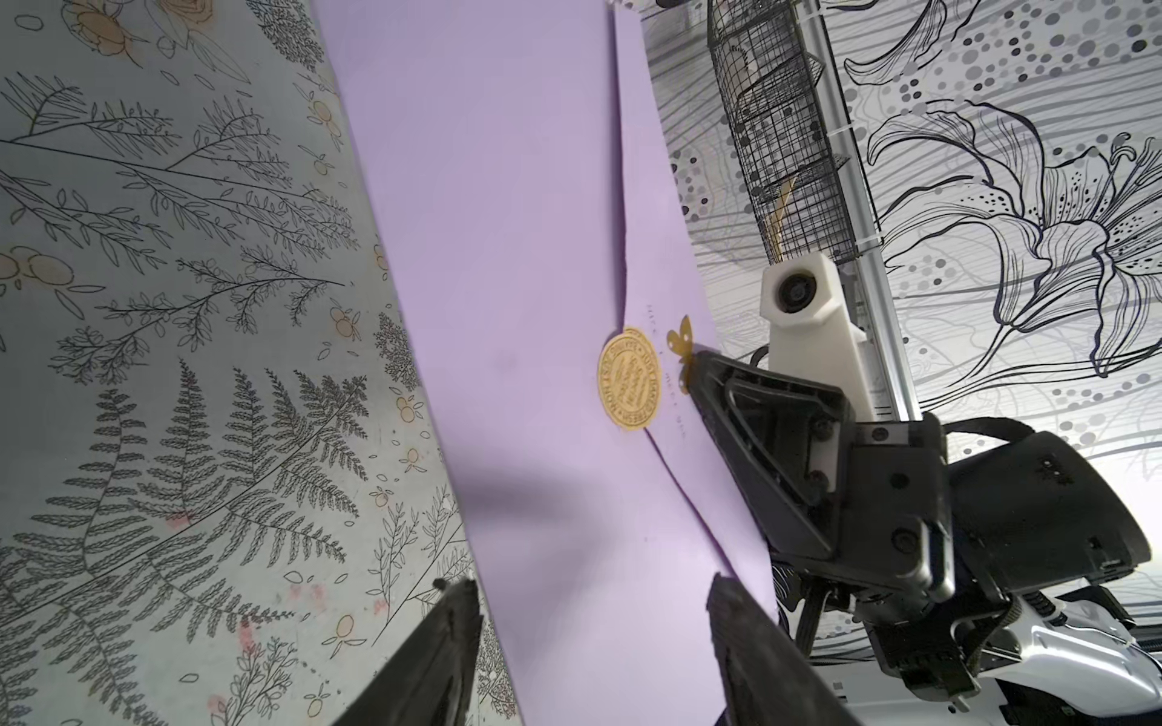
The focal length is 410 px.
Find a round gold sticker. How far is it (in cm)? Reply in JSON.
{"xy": [627, 366], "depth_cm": 12.2}
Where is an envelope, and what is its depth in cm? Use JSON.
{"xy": [498, 99], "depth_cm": 8.8}
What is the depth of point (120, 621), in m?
0.12
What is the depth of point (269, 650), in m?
0.16
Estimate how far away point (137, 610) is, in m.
0.13
